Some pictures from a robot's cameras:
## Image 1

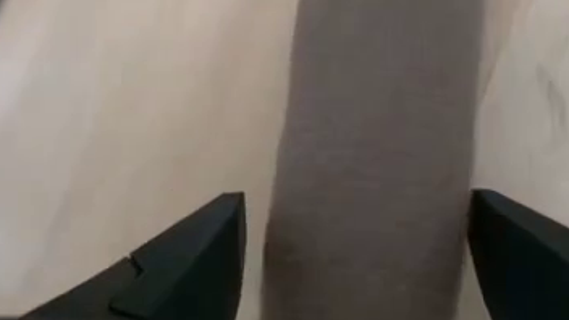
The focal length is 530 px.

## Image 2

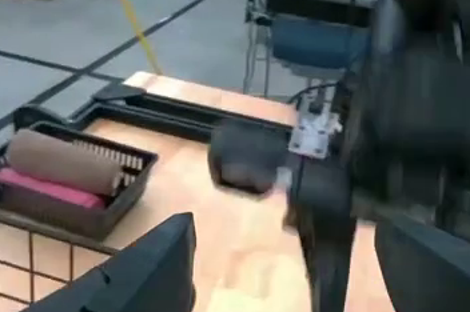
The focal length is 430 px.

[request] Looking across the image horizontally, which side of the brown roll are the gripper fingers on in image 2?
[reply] right
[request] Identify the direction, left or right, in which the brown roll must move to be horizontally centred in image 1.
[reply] left
